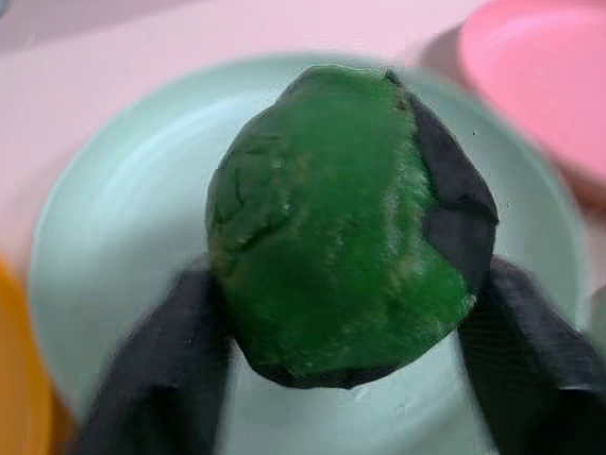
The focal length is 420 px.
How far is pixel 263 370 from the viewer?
0.254 feet

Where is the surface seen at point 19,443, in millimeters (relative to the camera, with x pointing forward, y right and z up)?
(116, -79, -60)

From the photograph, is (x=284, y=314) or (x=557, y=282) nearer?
(x=284, y=314)

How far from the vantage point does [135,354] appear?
0.214 ft

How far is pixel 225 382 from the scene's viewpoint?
79mm

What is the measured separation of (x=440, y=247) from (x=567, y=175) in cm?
14.4

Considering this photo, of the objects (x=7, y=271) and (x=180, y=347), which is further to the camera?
(x=7, y=271)

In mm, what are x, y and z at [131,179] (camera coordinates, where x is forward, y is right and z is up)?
(180, -74, 21)

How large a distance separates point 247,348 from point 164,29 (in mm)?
264

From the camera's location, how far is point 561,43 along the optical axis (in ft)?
0.831

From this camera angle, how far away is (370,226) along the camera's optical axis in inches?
2.50

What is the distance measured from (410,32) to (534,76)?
8.1 centimetres

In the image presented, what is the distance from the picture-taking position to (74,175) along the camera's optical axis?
0.546 ft

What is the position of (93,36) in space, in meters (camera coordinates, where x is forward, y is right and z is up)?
(0.270, -0.137, 0.125)

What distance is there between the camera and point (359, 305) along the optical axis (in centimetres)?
6.4

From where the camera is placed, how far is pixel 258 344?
0.244 feet

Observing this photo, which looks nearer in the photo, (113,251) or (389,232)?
(389,232)

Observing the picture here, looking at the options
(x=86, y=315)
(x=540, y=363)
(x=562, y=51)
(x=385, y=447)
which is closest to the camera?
(x=540, y=363)

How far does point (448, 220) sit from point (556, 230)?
10.6cm

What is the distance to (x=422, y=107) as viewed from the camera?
3.08 inches

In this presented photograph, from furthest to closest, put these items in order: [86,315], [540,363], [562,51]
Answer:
[562,51] > [86,315] > [540,363]

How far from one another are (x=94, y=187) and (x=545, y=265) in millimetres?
174

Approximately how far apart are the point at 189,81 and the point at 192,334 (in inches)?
6.35
